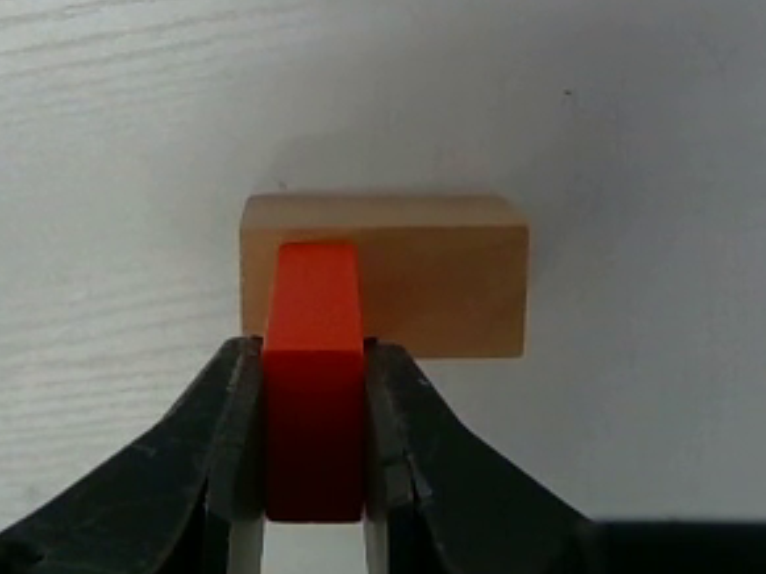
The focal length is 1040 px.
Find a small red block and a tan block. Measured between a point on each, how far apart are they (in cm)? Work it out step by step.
Small red block: at (311, 343), depth ≈ 13.1 cm
Tan block: at (440, 256), depth ≈ 17.6 cm
Offset across the image ≈ 2.4 cm
Depth offset = 17.6 − 13.1 = 4.5 cm
Distance = √(offset across the image² + depth offset²) = √(2.4² + 4.5²) = 5.1 cm
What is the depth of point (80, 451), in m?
0.21
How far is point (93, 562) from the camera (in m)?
0.07
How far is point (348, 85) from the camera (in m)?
0.19
